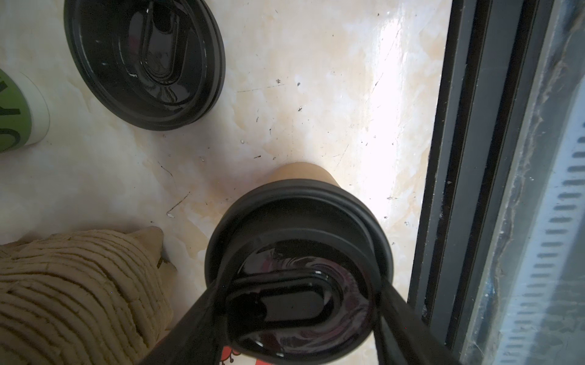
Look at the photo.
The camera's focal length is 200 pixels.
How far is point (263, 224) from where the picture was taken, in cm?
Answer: 7.9 cm
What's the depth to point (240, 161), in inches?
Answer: 7.1 in
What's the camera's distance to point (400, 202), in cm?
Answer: 18.6 cm
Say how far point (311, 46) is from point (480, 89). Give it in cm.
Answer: 13.2 cm
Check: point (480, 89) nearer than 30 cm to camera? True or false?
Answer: true
